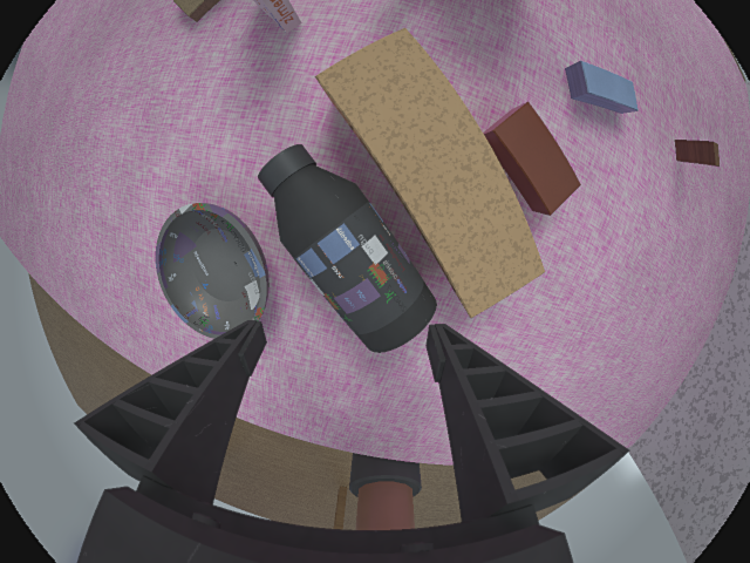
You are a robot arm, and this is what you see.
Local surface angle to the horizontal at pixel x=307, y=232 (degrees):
7 degrees
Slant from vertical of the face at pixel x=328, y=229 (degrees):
77 degrees
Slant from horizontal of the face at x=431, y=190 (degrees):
0 degrees
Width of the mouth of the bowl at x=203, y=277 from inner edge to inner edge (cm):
8.8 cm
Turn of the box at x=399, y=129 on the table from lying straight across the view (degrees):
57 degrees
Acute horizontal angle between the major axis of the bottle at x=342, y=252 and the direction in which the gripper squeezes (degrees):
54 degrees
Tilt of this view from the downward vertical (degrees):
21 degrees
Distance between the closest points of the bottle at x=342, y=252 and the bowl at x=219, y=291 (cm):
1.7 cm
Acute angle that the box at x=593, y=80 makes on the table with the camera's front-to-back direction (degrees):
79 degrees
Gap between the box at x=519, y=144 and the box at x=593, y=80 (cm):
5.4 cm
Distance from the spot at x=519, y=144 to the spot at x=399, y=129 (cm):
7.2 cm
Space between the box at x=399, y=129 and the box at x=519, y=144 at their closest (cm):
1.4 cm
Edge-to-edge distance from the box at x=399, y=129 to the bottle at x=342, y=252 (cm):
1.2 cm
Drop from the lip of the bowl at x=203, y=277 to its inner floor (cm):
2.2 cm
